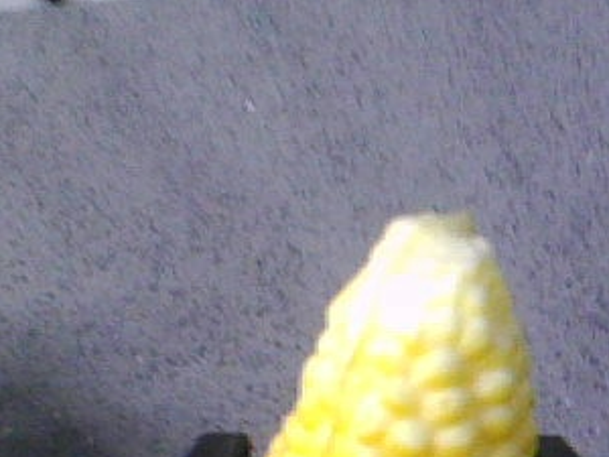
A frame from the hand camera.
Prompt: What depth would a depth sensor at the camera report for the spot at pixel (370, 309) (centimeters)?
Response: 10.2 centimeters

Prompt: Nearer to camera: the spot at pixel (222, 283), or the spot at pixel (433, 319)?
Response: the spot at pixel (433, 319)

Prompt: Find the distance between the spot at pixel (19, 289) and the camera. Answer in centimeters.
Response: 51.1 centimeters

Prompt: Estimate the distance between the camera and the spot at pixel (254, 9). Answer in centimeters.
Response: 58.0 centimeters

